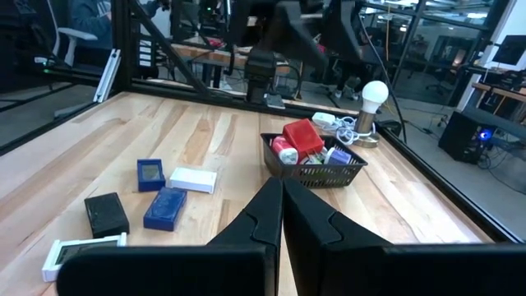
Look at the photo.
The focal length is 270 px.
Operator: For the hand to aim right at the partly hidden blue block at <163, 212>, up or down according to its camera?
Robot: down
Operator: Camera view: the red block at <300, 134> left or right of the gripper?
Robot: right
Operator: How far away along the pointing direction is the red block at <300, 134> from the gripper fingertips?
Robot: 311 mm
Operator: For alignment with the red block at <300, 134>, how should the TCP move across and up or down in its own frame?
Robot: right by 50 mm, down by 74 mm
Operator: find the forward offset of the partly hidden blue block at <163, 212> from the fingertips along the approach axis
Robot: 166 mm
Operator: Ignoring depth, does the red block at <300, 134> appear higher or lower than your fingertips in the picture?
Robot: higher
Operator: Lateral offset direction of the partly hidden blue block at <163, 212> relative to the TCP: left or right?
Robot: left
